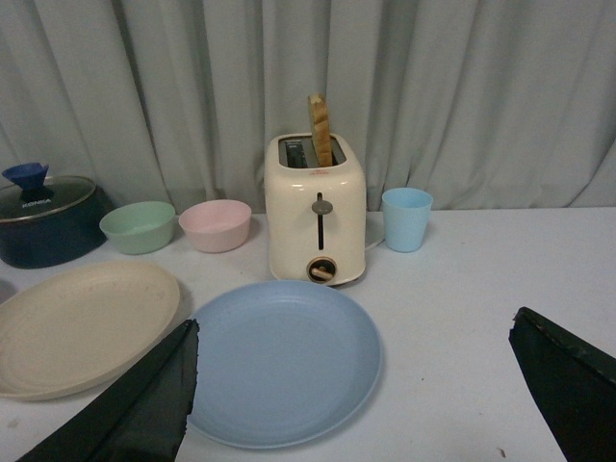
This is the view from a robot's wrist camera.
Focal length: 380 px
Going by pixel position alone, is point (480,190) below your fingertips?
no
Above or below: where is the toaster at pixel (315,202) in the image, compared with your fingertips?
above
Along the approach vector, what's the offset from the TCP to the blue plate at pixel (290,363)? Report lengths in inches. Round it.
8in
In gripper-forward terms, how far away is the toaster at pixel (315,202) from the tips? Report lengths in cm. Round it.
34cm
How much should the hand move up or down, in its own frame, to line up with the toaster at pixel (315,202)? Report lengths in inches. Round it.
down by 5in
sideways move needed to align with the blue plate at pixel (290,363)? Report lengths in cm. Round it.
left by 3cm
